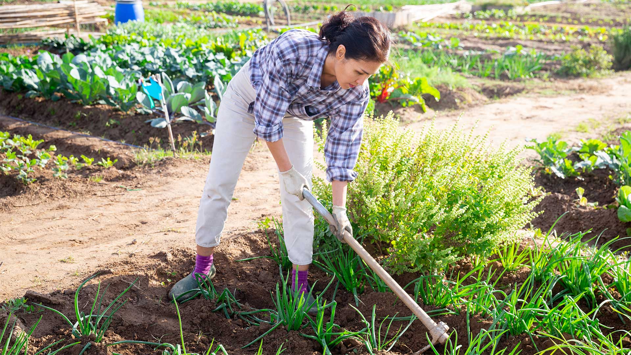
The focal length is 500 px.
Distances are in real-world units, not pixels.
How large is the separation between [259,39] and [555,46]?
629 cm

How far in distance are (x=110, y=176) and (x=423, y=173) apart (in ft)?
8.42

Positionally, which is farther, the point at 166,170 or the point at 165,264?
the point at 166,170

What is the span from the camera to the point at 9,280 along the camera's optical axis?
8.02 feet

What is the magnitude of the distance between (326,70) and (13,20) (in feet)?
31.2

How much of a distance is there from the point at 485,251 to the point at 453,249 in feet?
0.68

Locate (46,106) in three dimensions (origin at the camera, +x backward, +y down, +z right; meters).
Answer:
(-5.52, -0.78, -2.96)

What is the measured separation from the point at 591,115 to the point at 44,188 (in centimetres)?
569

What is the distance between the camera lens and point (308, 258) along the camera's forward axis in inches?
94.1

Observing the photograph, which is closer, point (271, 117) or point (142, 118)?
point (271, 117)

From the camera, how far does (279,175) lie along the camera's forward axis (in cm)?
224

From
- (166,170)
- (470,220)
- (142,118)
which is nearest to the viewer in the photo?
(470,220)

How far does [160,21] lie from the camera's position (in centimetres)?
1221

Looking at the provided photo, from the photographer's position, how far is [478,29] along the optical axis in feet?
41.3

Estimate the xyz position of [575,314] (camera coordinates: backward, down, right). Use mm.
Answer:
(-2135, 585, 1110)

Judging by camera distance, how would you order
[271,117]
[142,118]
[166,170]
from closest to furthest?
[271,117], [166,170], [142,118]

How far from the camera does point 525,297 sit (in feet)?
6.97

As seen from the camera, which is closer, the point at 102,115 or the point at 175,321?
the point at 175,321

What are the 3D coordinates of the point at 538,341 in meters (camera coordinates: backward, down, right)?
(-2.12, 0.70, 0.94)

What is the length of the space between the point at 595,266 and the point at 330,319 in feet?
4.36

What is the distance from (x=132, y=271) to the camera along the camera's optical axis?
8.26ft

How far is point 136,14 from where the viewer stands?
1077 cm

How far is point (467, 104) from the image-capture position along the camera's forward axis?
21.0 feet
